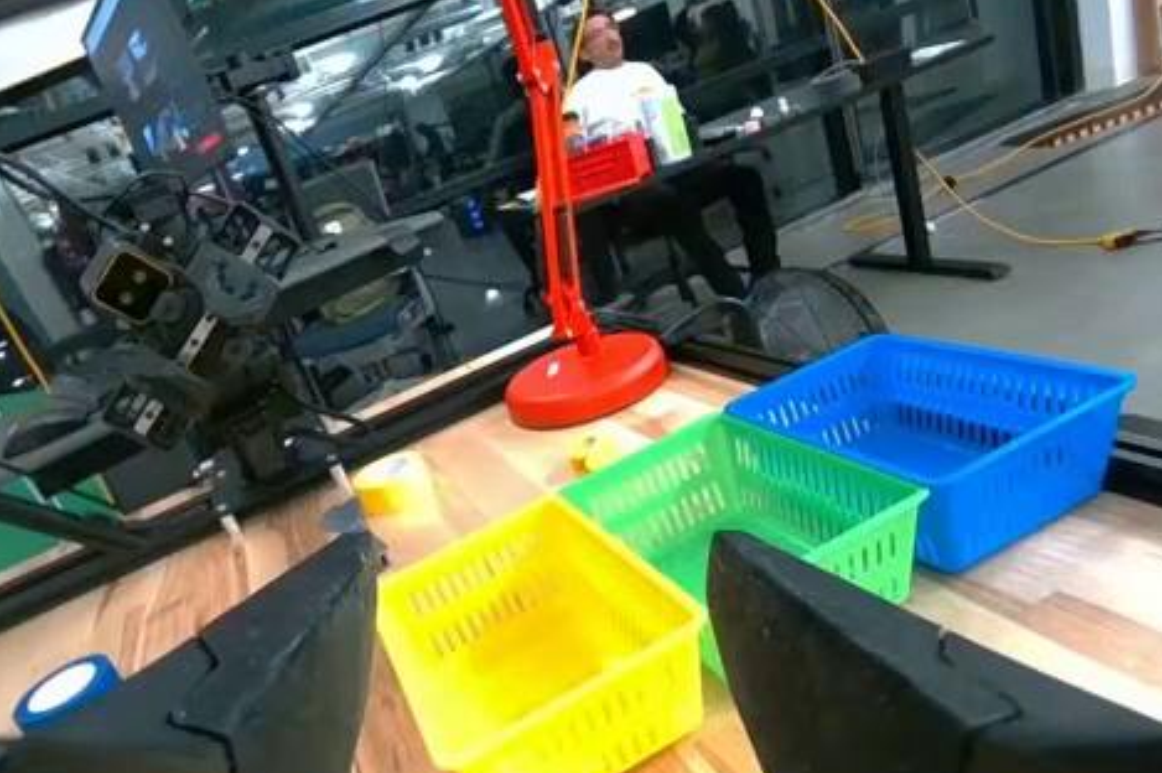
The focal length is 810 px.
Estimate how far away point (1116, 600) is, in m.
0.309
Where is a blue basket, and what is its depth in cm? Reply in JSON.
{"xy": [984, 422], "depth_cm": 41.3}
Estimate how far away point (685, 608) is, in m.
0.310
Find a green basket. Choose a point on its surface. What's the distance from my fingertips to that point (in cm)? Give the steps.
Where the fingertips would meet: at (554, 563), depth ≈ 10.9 cm
Green basket: at (719, 476), depth ≈ 46.0 cm
Ahead = object depth - fingertip depth = 46.0 - 10.9 = 35.1 cm
Right of the fingertips ≈ 12.8 cm
Down from the fingertips ≈ 1.1 cm
Distance = √(ahead² + right² + down²) = √(35.1² + 12.8² + 1.1²) = 37.4 cm
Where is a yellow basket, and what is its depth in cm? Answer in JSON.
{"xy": [538, 630], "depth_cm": 42.4}
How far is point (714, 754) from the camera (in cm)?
31.1
